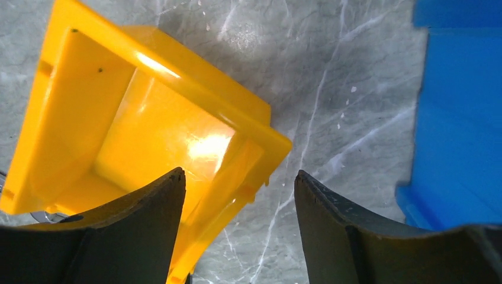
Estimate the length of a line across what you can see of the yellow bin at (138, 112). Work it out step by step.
Physical span ≈ 12.1 cm
Edges: (30, 97), (254, 195)
Span in the image = √((254 - 30)² + (195 - 97)²) = 244 px
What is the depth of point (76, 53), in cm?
11.8
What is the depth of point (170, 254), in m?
0.12
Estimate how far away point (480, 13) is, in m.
0.11
